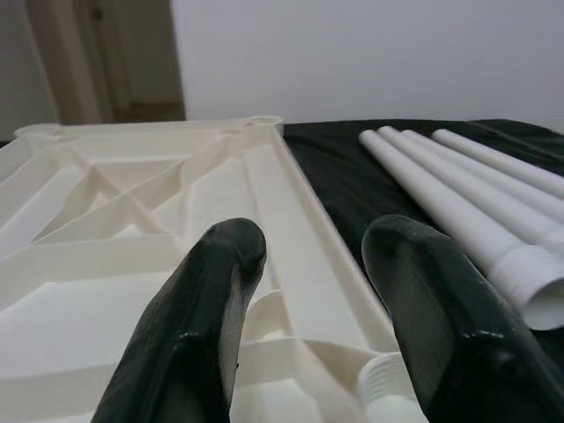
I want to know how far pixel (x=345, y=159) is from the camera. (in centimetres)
49.5
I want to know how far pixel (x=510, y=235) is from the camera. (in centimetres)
27.8
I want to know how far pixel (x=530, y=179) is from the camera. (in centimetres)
37.5
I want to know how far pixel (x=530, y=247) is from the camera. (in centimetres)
25.3
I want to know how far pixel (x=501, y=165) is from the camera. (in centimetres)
41.3
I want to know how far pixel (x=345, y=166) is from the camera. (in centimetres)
47.8
